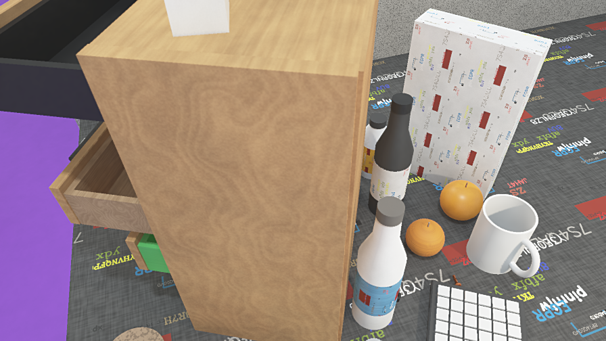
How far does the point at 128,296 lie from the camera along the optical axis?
0.653m

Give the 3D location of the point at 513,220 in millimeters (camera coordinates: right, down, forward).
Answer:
(328, 77, 668)

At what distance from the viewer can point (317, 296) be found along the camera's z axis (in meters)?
0.485

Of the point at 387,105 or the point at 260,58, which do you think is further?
the point at 387,105

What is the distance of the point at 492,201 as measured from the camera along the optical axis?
0.654 m

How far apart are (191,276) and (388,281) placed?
23.6cm

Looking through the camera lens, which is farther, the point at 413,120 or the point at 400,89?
the point at 400,89

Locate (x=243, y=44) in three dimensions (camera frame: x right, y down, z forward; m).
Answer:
(-0.044, -0.092, 0.316)

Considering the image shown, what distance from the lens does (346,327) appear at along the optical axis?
610 millimetres

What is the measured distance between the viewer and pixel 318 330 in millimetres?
542

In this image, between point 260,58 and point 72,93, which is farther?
point 72,93

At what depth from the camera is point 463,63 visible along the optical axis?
0.635 metres

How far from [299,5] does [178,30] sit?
0.105 m

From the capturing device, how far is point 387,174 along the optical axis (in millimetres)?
677

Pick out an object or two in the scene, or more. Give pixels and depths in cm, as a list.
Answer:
- mug [500,243]: 61.7 cm
- box [467,95]: 66.0 cm
- bottle [380,267]: 50.6 cm

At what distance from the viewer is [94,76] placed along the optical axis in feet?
1.053

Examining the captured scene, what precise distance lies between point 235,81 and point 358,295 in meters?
0.374

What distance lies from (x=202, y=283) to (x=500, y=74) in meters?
0.494
